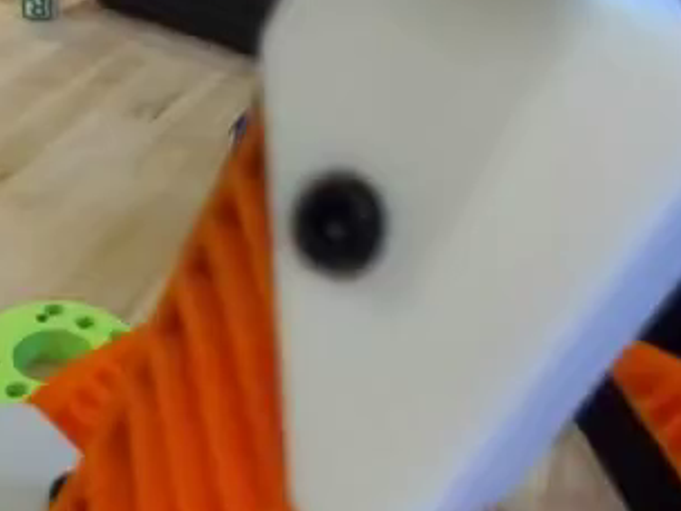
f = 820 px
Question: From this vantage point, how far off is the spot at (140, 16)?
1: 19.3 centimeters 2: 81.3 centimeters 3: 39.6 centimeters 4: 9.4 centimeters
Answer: 2

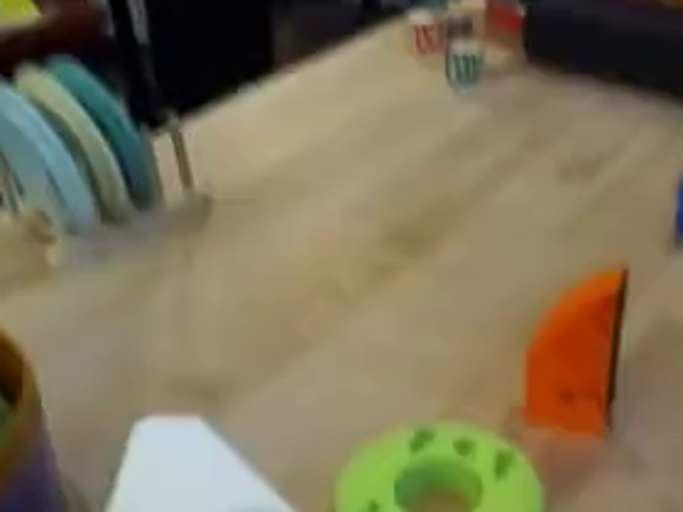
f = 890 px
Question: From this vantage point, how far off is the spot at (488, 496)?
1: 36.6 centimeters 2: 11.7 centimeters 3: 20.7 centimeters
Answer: 1

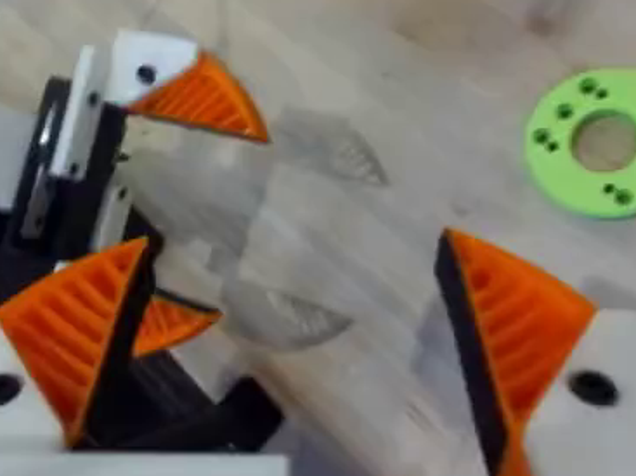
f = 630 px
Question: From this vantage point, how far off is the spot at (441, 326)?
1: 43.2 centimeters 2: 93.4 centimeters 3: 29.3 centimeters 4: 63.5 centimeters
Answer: 1

